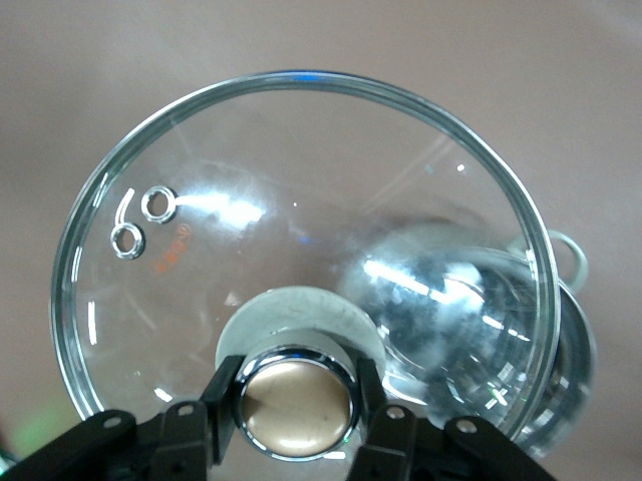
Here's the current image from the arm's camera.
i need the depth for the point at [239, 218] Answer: 0.222 m
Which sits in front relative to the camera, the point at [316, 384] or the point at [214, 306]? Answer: the point at [316, 384]
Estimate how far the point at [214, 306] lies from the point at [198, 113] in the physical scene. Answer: 0.103 m
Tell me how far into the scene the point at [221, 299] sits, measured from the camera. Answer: 0.220 m
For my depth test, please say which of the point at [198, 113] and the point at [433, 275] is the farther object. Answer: the point at [433, 275]
